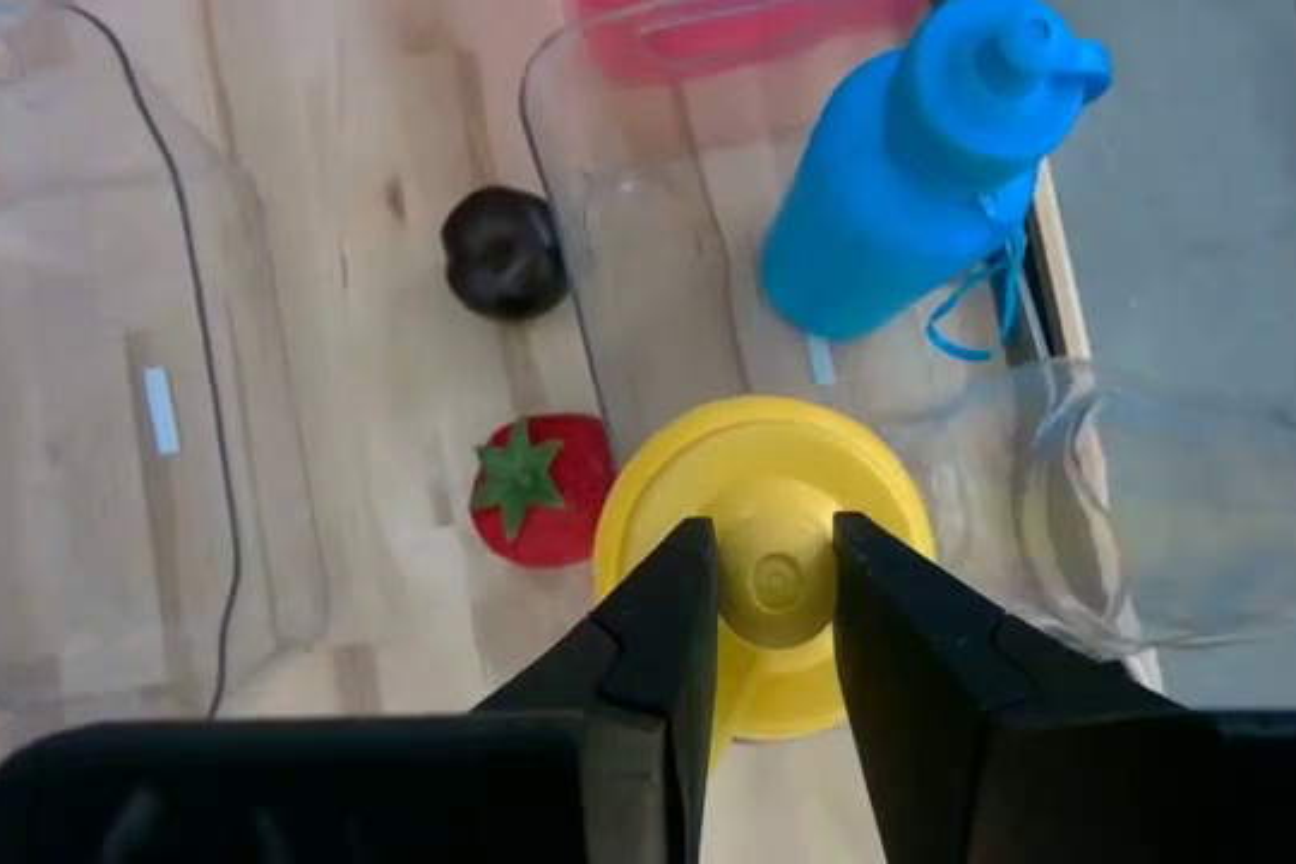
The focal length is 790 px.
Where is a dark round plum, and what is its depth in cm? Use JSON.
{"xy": [507, 277], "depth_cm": 31.8}
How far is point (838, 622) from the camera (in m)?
0.100
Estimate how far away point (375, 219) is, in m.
0.363
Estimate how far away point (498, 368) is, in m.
0.363
